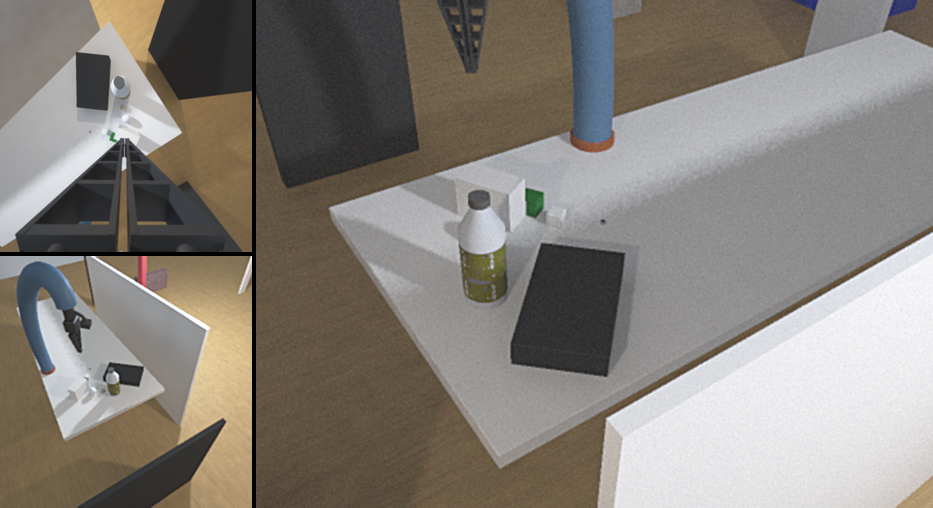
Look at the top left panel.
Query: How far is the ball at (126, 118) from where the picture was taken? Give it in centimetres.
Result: Approx. 40.0 cm.
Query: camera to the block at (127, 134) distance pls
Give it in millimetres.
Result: Approx. 378 mm.
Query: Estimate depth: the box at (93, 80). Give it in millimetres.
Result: Approx. 371 mm.
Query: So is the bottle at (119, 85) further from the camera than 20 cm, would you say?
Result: Yes.
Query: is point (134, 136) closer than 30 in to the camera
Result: Yes.
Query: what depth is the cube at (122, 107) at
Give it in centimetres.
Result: Approx. 41.2 cm.
